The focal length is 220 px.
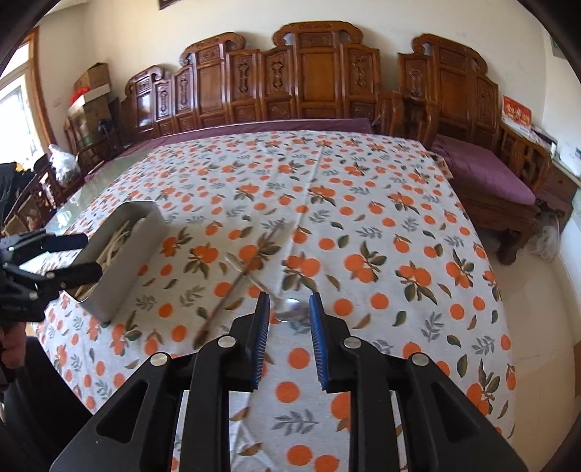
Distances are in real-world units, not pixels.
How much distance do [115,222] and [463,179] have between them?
100.4cm

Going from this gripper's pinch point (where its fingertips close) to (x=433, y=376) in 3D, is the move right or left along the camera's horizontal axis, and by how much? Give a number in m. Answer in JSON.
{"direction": "right", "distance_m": 0.047}

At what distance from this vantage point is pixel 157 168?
57.4 cm

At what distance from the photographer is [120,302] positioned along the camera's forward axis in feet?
0.781

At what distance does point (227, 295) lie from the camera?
24.6 cm

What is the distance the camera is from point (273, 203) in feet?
1.196

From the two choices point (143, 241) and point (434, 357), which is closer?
point (434, 357)

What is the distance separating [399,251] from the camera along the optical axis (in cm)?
26.9

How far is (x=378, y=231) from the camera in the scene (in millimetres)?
297

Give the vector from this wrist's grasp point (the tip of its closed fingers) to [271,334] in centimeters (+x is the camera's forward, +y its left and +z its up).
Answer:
(8.1, 1.9, -5.2)

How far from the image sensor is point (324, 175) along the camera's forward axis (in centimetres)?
41.5

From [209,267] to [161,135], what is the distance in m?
1.715

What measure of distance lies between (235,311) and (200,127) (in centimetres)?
151.6

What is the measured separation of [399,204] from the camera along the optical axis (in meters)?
0.338

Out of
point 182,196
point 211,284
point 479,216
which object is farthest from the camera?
point 479,216

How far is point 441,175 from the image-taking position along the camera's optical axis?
406mm

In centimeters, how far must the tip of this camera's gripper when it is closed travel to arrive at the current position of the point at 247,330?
4.5

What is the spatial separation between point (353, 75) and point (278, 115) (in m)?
0.507

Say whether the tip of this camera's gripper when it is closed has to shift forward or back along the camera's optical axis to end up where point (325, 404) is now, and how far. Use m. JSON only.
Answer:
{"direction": "forward", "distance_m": 0.027}

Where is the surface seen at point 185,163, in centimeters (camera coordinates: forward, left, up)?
(55.9, 29.6, 23.3)

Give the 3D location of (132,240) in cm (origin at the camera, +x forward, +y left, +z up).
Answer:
(26.2, 22.2, 0.6)

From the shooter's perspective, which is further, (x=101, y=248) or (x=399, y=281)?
(x=101, y=248)

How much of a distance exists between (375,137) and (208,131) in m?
1.044

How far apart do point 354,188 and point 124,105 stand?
220.2 centimetres

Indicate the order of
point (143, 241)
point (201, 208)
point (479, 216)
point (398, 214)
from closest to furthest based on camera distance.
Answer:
point (143, 241) < point (398, 214) < point (201, 208) < point (479, 216)

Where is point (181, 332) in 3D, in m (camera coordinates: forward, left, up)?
(0.215, 0.120, -0.097)

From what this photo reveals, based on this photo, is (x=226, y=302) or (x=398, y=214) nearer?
(x=226, y=302)
